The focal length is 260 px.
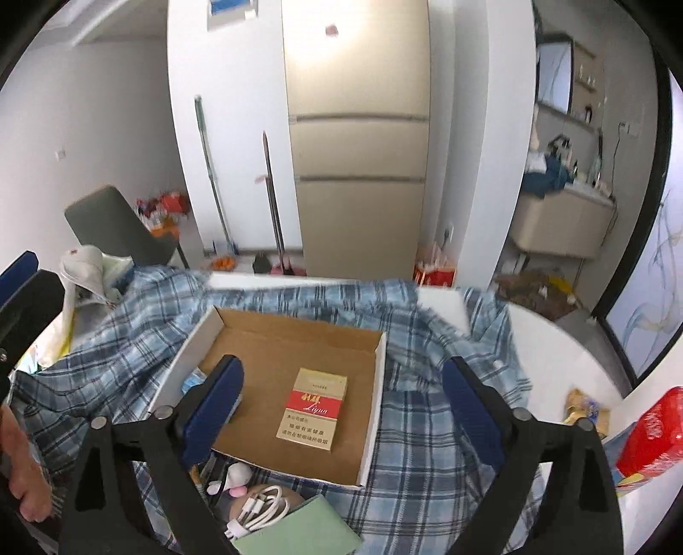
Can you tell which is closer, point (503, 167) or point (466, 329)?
point (466, 329)

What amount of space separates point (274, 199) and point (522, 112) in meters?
1.256

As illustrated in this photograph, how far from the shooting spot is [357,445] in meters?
0.239

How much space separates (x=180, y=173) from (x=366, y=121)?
3.094 m

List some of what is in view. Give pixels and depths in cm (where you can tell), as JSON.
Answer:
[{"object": "blue plaid shirt", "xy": [427, 448], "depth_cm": 23.1}, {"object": "shallow cardboard box", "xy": [376, 384], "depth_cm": 27.3}, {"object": "green booklet", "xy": [299, 534]}, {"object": "red pack", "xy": [653, 431]}, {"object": "red-and-gold cigarette pack", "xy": [314, 408], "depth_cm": 25.2}, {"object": "snack packet", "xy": [587, 406]}]

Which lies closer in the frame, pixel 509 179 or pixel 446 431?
pixel 446 431

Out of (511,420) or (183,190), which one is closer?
(511,420)

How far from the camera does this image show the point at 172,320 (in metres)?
0.371

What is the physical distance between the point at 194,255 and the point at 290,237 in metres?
0.854

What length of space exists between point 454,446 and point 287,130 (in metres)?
1.555

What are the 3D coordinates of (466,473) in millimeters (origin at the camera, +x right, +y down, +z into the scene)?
(132, 196, 197)

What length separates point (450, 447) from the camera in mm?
223

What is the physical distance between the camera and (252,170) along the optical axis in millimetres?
1456

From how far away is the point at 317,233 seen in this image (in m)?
1.141

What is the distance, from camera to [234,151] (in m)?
1.376

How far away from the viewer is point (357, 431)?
0.826 ft

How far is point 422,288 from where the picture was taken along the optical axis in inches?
17.13

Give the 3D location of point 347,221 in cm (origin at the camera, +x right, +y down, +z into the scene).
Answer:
(3.0, -27.0, 109.0)
